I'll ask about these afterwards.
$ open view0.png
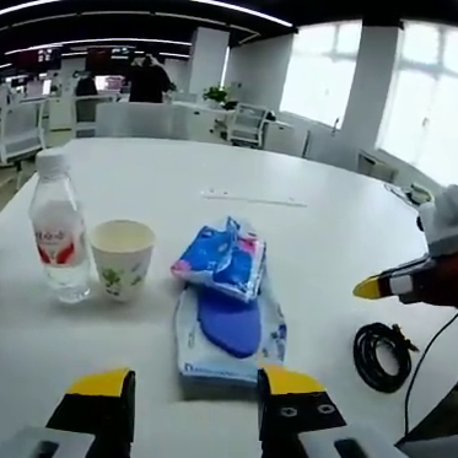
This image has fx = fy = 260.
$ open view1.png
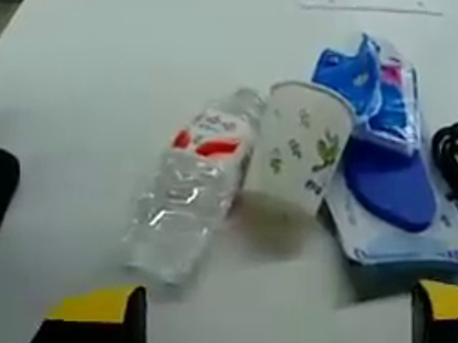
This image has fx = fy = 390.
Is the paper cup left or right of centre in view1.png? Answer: right
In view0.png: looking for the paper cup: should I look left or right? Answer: left
